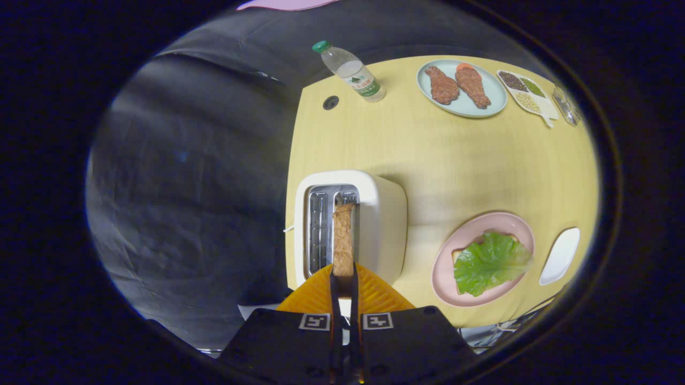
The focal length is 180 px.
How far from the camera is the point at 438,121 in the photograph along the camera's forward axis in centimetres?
28.6

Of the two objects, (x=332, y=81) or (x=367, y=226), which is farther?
(x=332, y=81)

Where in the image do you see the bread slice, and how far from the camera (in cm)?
(343, 235), 13.5 cm

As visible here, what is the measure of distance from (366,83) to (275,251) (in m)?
0.793

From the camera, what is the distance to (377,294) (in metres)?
0.092

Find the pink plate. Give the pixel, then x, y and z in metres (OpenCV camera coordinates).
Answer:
[447, 256], at (0.175, 0.115, 0.258)

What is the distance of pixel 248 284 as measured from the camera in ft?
2.041

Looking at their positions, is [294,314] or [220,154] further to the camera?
[220,154]

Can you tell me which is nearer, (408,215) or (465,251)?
(465,251)

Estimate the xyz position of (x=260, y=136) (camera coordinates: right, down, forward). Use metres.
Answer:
(-0.330, -0.273, 0.566)

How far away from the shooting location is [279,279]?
76.0 centimetres

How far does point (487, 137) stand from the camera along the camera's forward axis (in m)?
0.233

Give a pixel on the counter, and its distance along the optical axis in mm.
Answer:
(455,160), 271 mm

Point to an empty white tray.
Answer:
(560, 255)

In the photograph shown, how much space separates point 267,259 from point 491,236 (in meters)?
0.808

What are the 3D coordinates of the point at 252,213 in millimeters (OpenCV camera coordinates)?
(-374, 61, 616)

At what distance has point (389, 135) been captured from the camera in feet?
1.127

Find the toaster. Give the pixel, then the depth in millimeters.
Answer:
(374, 214), 175 millimeters

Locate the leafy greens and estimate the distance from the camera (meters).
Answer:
(490,262), 0.206 meters

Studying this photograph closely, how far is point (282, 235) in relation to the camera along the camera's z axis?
29.46 inches

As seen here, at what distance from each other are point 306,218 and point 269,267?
2.163 ft

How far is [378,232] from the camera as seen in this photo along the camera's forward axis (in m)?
0.173

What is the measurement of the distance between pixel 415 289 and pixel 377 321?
300mm
